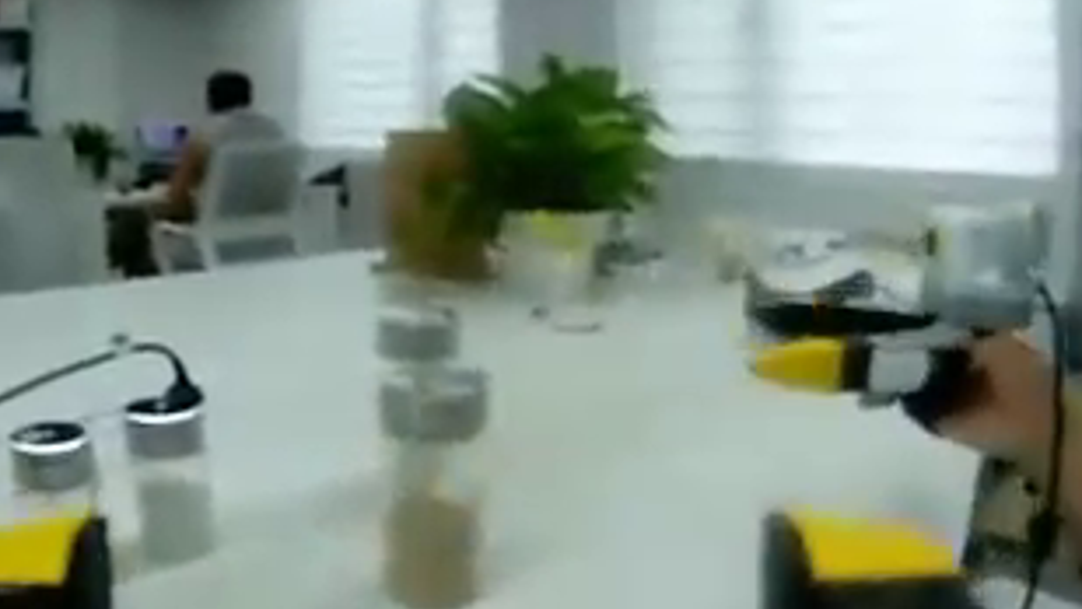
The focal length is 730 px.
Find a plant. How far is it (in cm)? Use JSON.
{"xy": [565, 141], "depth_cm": 106.5}
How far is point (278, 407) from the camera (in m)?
0.623
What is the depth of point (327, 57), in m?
4.312
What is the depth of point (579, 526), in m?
0.421
